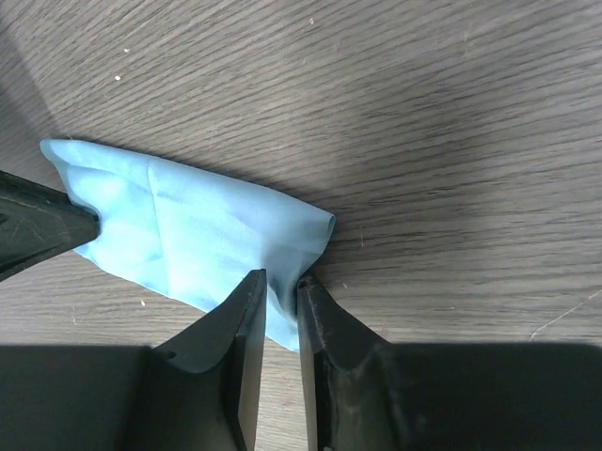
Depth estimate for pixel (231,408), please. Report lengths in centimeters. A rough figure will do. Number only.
6
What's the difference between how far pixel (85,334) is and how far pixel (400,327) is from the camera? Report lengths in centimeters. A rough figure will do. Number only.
11
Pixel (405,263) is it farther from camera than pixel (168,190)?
No
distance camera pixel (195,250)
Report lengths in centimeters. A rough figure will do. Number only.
16
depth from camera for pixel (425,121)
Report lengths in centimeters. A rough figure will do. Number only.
11
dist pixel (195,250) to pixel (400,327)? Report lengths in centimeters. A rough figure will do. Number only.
8
